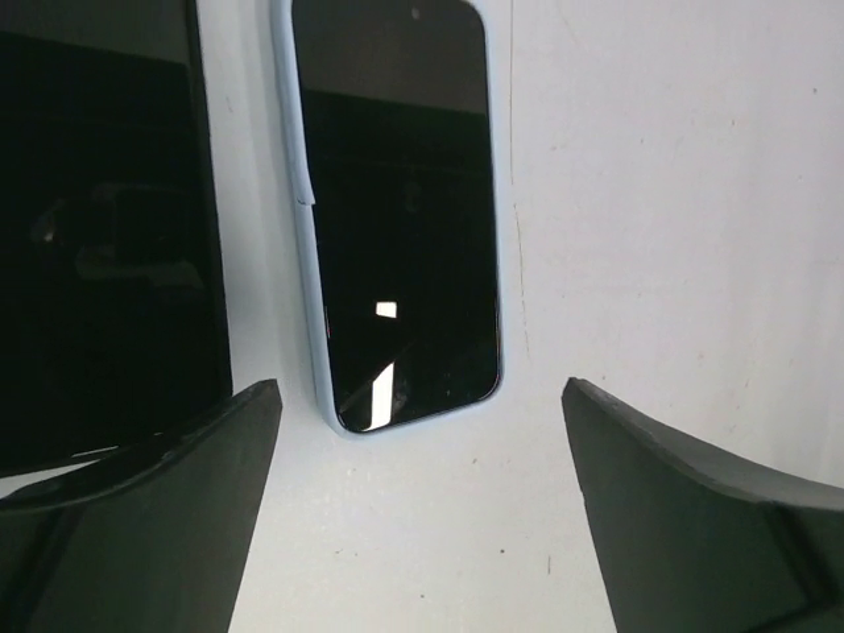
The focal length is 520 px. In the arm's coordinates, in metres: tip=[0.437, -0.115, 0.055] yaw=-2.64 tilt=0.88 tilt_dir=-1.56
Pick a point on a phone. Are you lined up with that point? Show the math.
Phone: at (396, 211)
Spot straight below the gripper: (372, 360)
Error right in the image ≈ 0.009 m
Error up in the image ≈ 0.051 m
Image right, in the arm's axes = (cos(yaw), sin(yaw)) = (cos(-2.64), sin(-2.64)) = (-0.877, -0.481)
Image up, in the arm's axes = (-sin(yaw), cos(yaw)) = (0.481, -0.877)
Move = error right × image right + error up × image up = 0.009 × (-0.877, -0.481) + 0.051 × (0.481, -0.877) = (0.017, -0.049) m
New position = tip + move = (0.437, -0.115) + (0.017, -0.049) = (0.454, -0.164) m
Length of the move = √(0.017² + (-0.049)²) = 0.052 m
Lined up (within 0.02 m)? 0.052 ≥ 0.02, so no
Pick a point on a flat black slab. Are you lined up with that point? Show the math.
Flat black slab: at (106, 238)
Spot straight below the gripper: (372, 360)
Error right in the image ≈ -0.076 m
Error up in the image ≈ 0.042 m
Image right, in the arm's axes = (cos(yaw), sin(yaw)) = (cos(-2.64), sin(-2.64)) = (-0.877, -0.481)
Image up, in the arm's axes = (-sin(yaw), cos(yaw)) = (0.481, -0.877)
Move = error right × image right + error up × image up = -0.076 × (-0.877, -0.481) + 0.042 × (0.481, -0.877) = (0.087, 0.000) m
New position = tip + move = (0.437, -0.115) + (0.087, 0.000) = (0.524, -0.115) m
Length of the move = √(0.087² + 0.000²) = 0.087 m
Lined up (within 0.02 m)? 0.087 ≥ 0.02, so no
